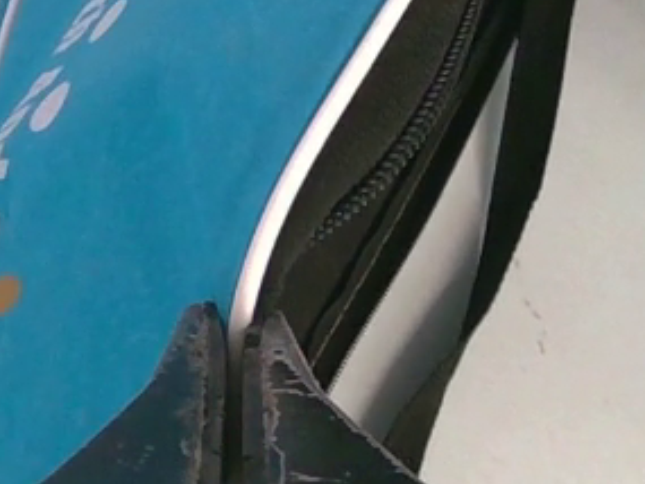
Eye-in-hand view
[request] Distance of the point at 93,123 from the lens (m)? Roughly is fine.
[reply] 0.18
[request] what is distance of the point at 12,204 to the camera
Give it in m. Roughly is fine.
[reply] 0.19
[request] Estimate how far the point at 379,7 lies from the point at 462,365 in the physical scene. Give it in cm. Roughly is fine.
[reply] 22
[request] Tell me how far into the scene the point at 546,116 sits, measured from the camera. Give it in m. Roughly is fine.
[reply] 0.38
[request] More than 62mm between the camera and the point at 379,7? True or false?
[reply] True.
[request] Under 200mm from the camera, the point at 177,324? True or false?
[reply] True.
